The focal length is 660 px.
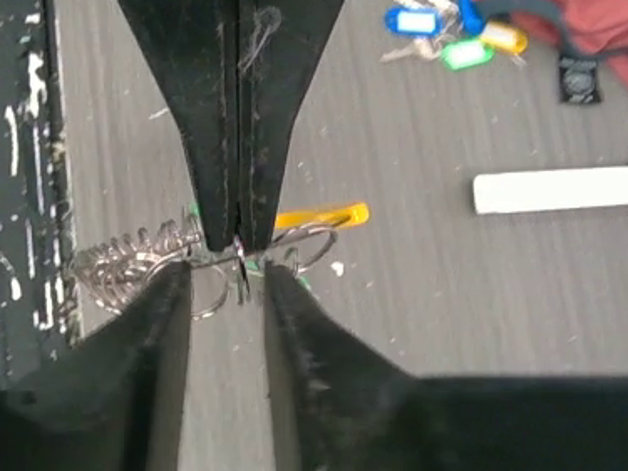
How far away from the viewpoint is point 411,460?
48mm

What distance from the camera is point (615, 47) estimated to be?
56.9 centimetres

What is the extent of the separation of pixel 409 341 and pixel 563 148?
0.699ft

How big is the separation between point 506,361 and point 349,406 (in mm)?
491

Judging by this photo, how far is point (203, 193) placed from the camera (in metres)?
0.130

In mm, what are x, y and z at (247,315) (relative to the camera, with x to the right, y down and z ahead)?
(-49, 58, 477)

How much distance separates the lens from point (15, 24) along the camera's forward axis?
0.448 meters

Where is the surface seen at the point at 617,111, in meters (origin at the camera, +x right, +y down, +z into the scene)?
(0.259, -0.108, 0.592)

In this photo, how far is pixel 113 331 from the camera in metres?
0.099

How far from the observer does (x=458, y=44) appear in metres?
0.551

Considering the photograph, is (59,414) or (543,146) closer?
(59,414)

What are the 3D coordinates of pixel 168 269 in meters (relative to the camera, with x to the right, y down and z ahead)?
(-0.031, 0.007, 0.137)

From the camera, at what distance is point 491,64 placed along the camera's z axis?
1.841ft

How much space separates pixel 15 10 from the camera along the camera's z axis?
449mm

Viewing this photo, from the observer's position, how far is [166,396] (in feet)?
0.378

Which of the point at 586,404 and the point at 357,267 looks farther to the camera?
the point at 357,267

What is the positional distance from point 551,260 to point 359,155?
0.591 ft

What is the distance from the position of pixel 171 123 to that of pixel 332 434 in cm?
43.9

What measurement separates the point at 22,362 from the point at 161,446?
36.5cm

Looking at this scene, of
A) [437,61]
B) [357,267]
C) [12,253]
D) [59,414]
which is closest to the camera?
[59,414]

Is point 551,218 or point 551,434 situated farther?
point 551,218

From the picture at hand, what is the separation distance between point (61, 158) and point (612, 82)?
46.6 cm

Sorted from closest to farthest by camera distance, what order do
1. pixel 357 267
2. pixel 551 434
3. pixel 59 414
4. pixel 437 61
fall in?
pixel 551 434, pixel 59 414, pixel 357 267, pixel 437 61
